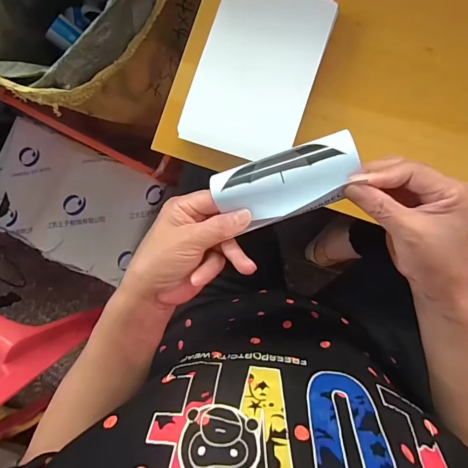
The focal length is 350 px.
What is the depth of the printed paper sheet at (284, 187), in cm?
28.5
